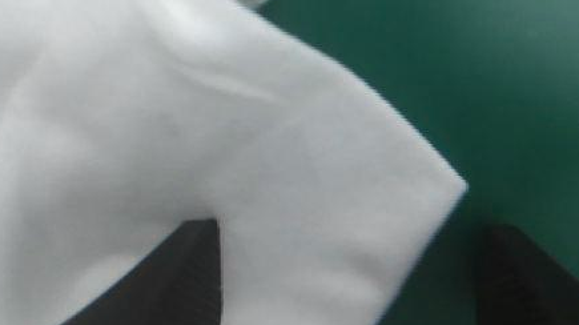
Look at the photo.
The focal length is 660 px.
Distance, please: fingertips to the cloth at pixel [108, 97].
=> About 0.054 m from the cloth at pixel [108, 97].
